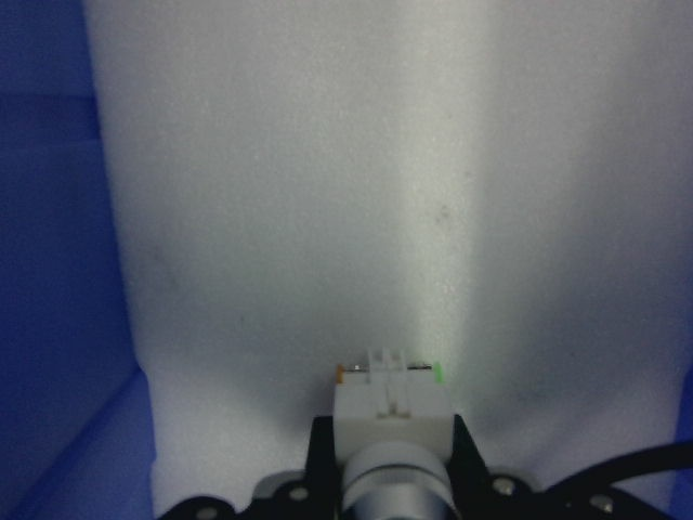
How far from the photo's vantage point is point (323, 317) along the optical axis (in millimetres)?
176

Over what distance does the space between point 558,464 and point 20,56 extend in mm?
216

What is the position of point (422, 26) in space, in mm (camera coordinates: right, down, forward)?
(21, -69, 149)

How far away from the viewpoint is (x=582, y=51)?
15.0 cm

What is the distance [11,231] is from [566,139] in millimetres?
157

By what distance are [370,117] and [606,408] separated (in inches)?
5.34

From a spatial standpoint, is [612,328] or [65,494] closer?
[65,494]

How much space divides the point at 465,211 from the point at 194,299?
97 millimetres

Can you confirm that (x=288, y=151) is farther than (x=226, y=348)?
No

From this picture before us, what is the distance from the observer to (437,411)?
0.451 ft

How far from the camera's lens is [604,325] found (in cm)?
17.5

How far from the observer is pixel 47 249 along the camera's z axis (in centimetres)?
13.1

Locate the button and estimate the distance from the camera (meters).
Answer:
(392, 416), 0.136 meters

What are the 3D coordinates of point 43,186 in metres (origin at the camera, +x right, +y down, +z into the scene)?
(-0.080, -0.019, 0.130)

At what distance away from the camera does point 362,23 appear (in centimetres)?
14.9

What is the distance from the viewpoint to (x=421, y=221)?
0.166 m

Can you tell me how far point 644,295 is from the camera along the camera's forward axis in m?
0.171
